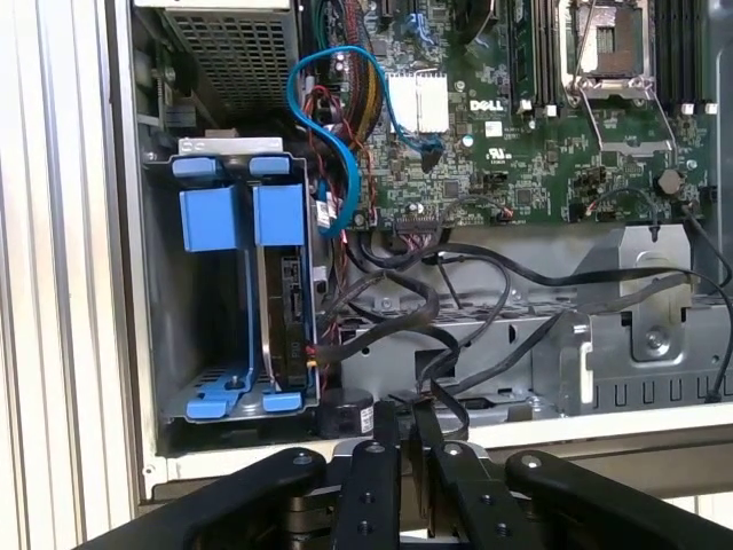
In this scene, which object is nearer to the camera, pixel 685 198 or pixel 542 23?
pixel 542 23

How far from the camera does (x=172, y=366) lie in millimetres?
218

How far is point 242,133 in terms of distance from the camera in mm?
324

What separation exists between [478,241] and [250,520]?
1.000 ft

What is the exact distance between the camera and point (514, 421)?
0.673ft

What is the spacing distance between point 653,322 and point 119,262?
14.51 inches

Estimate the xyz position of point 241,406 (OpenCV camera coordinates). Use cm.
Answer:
(-5.7, 5.7, 20.8)

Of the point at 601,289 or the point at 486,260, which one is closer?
the point at 601,289

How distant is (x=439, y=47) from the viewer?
1.112 ft

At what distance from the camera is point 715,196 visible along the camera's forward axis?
36.6 centimetres

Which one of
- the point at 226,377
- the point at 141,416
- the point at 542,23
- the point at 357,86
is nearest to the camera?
the point at 141,416

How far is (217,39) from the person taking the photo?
207mm

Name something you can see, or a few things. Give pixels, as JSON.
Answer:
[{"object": "light blue cable", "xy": [352, 179]}]

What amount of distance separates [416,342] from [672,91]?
0.302 meters

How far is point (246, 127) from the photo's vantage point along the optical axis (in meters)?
0.324

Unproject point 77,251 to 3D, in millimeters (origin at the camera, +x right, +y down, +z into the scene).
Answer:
(-210, -22, 328)

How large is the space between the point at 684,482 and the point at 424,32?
12.50 inches

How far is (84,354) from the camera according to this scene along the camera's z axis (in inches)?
13.02
